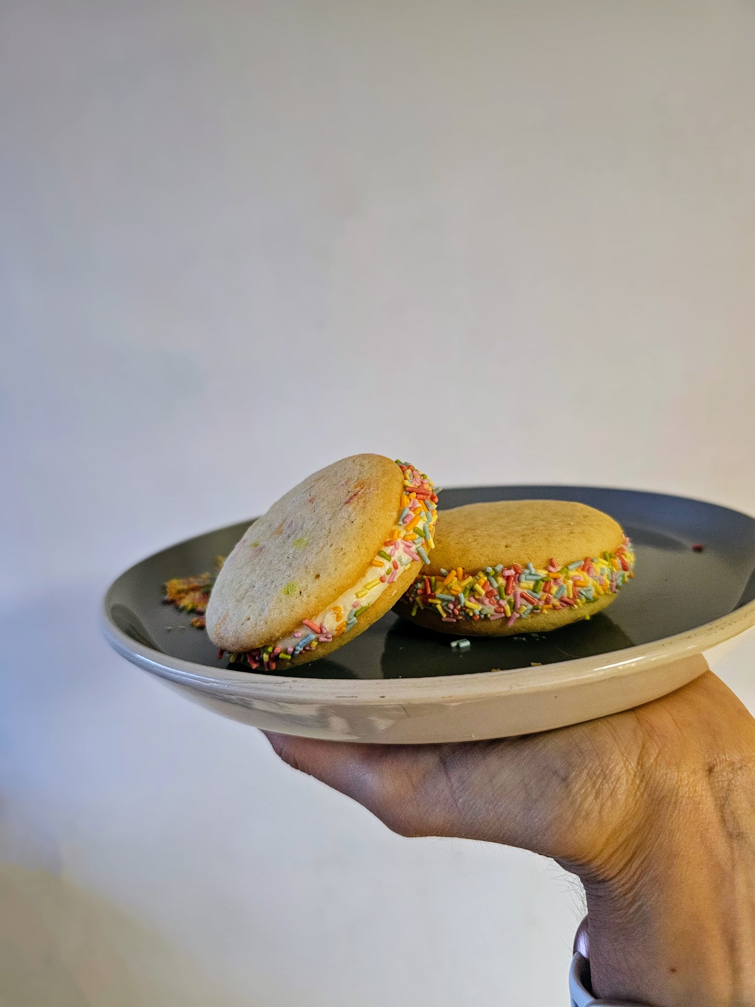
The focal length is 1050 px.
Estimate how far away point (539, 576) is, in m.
0.322
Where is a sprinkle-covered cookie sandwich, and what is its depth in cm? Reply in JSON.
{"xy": [520, 569], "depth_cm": 32.5}
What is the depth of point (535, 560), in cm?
32.9
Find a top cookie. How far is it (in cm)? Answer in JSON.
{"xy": [311, 553], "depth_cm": 30.8}
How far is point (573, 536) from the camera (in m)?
0.337
